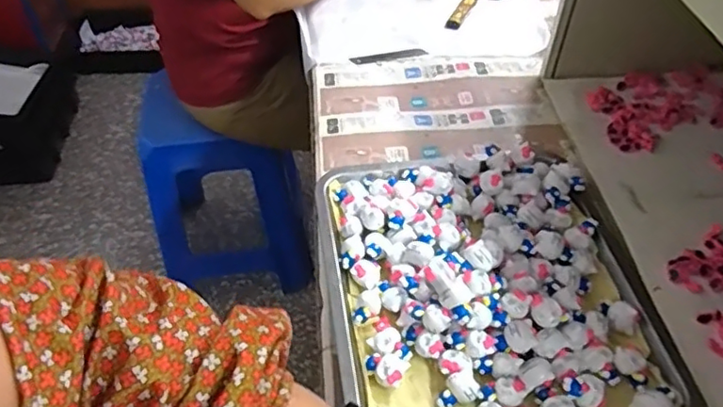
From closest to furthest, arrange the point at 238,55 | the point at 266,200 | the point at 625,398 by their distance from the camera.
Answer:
1. the point at 625,398
2. the point at 238,55
3. the point at 266,200

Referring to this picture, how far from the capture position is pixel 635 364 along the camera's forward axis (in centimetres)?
47.7

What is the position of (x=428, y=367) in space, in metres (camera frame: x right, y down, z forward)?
(0.054, 0.135, 0.489)

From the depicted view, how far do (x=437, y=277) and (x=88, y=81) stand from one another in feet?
6.92

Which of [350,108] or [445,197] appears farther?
[350,108]

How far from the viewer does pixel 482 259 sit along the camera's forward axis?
0.51m

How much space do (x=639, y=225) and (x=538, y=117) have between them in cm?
19.3

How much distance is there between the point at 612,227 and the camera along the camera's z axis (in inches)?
23.03

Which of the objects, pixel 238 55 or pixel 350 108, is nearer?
pixel 350 108

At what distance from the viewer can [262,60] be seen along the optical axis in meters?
1.07

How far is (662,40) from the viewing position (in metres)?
0.73

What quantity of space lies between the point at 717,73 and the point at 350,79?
42.9 cm

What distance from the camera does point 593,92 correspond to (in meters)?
0.73

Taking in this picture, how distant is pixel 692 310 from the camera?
51.7 centimetres

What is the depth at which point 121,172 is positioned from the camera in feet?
5.93

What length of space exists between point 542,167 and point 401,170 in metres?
0.14

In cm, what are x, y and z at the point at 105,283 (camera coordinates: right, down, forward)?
(-13.9, 4.3, 30.7)

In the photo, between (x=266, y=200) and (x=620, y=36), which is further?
(x=266, y=200)

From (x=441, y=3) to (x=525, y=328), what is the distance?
1.973 ft

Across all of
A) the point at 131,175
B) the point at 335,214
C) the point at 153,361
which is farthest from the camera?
the point at 131,175

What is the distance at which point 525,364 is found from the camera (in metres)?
0.48

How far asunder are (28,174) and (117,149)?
1.007 feet

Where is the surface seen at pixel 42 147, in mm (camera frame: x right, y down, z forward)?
(-1037, -185, 1845)
